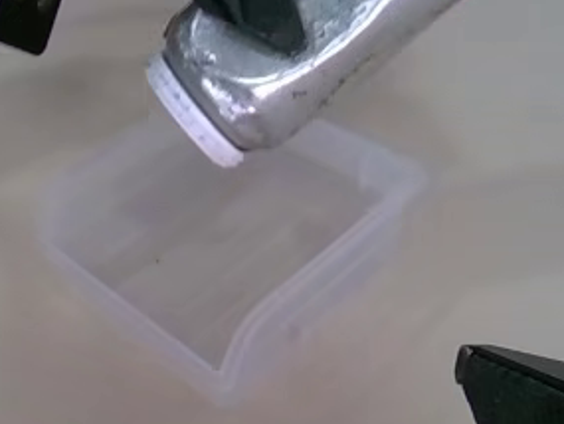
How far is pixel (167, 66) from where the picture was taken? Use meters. 0.265 m
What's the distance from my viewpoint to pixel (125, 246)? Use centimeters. 33.0 cm
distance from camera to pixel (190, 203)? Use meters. 0.351 m
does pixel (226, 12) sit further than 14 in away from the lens no
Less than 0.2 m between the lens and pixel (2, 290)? no
